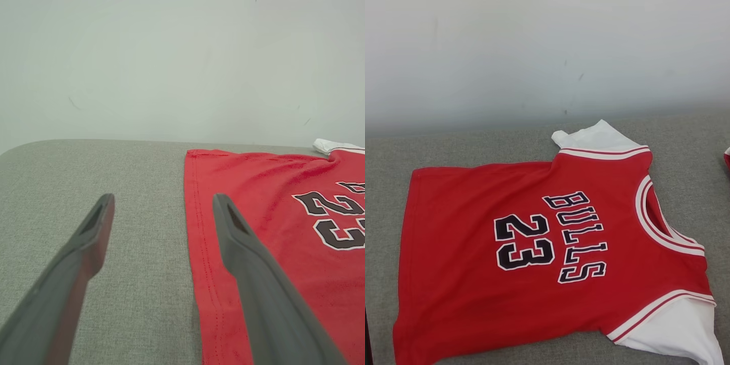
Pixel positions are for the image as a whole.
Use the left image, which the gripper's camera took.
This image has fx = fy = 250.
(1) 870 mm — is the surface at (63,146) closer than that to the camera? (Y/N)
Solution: Y
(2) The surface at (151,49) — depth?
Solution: 500 mm
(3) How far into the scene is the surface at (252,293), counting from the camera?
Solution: 71 mm
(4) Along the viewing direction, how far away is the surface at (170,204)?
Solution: 285 mm
